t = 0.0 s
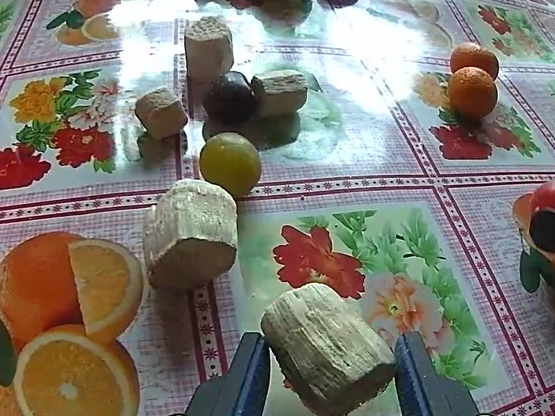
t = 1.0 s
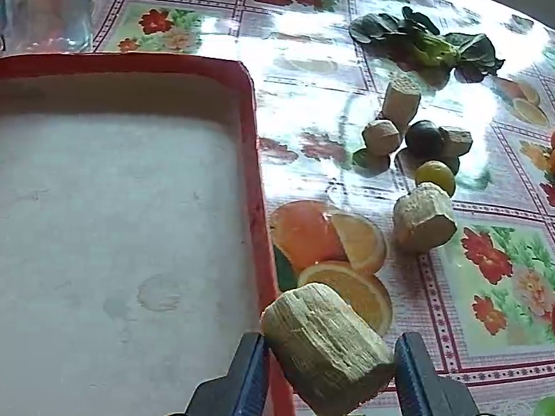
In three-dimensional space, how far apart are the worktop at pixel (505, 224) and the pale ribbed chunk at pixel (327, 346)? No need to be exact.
About 217 mm
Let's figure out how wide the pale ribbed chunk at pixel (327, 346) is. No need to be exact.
About 27 mm
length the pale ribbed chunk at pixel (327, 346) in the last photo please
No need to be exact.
About 37 mm
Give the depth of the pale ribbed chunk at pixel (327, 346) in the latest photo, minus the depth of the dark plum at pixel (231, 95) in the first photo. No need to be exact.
-89 mm
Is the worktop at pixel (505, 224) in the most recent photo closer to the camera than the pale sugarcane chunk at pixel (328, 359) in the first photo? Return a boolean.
False
